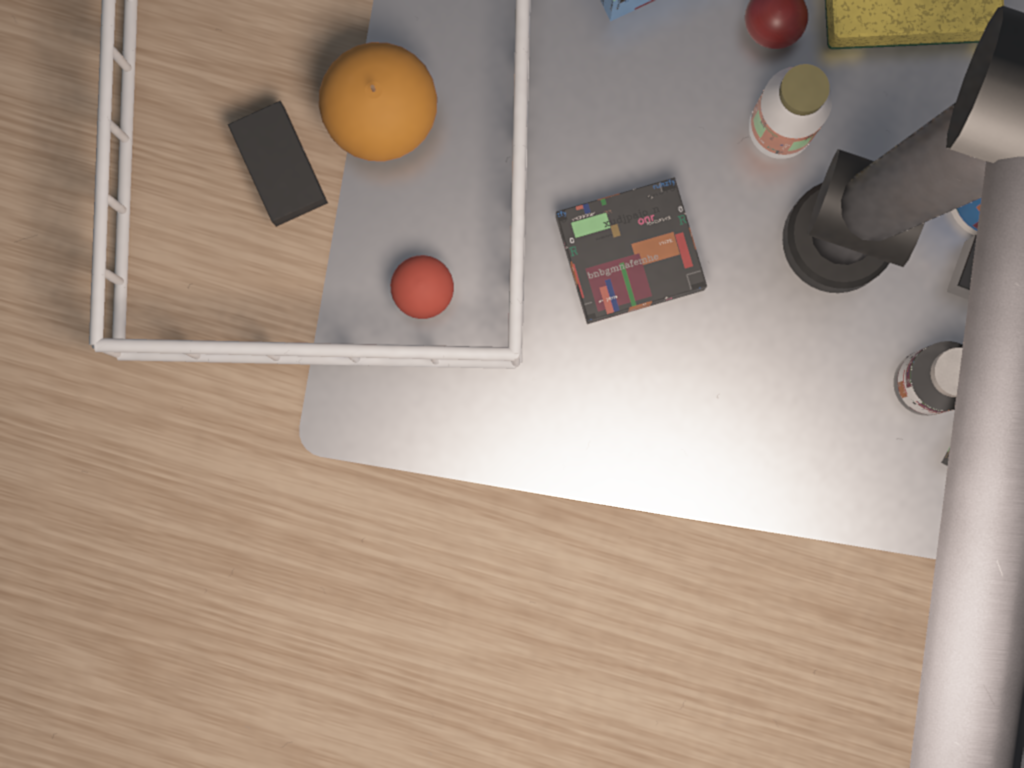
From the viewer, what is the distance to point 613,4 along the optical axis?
4.308ft

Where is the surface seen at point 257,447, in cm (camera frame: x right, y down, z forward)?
(-17.3, 4.3, 134.3)

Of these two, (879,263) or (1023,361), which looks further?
(879,263)

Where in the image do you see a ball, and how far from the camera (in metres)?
(776, 22), 1.315 metres

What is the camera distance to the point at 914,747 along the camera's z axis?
78.4cm

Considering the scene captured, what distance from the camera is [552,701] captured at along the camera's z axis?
4.360 feet

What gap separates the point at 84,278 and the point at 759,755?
55.9cm

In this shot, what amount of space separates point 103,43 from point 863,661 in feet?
2.121

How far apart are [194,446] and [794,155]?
453 millimetres

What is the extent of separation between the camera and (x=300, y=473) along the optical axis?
1341 millimetres

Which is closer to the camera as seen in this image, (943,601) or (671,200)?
(943,601)

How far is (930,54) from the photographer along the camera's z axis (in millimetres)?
1354

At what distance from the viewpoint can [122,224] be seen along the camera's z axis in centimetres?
134.3

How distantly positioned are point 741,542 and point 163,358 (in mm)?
409

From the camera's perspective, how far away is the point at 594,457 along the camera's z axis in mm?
1338

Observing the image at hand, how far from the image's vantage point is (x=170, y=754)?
52.35 inches

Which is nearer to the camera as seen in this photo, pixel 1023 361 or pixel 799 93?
pixel 1023 361

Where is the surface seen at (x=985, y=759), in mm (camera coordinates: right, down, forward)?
(183, 145, 764)
